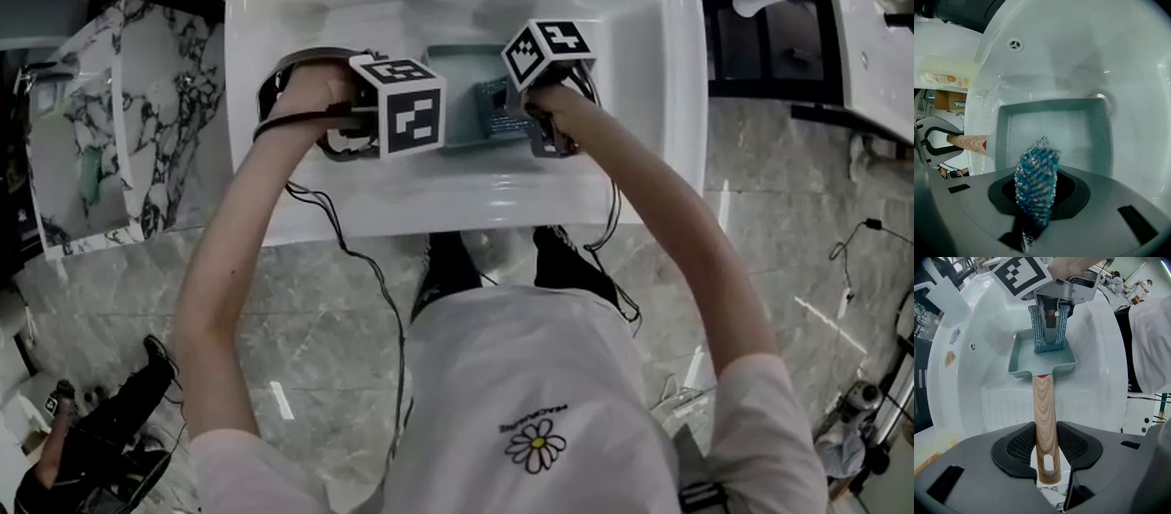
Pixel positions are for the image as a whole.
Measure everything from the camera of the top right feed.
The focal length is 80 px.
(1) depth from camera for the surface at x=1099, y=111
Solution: 113 mm.
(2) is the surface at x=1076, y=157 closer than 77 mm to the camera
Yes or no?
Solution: No.
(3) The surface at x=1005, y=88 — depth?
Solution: 163 mm.
